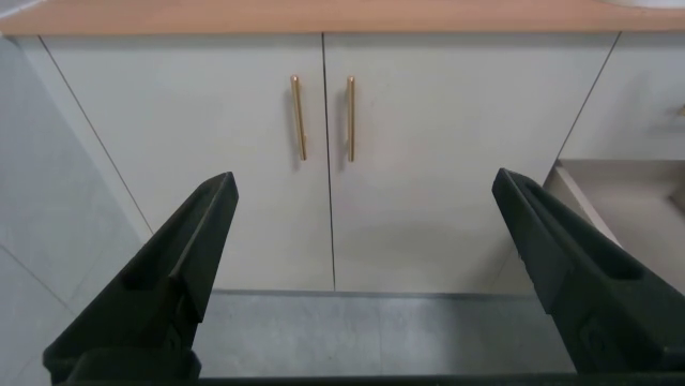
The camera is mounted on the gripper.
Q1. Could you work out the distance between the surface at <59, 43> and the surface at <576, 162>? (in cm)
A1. 87.3 centimetres

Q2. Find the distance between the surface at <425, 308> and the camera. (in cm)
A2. 103.0 centimetres

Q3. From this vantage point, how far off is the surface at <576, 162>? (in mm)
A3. 626 millimetres

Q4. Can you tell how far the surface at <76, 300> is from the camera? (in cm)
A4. 64.0 centimetres

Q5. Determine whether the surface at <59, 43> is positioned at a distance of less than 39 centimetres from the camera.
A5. Nope

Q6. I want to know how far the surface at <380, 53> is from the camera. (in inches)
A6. 19.2 inches

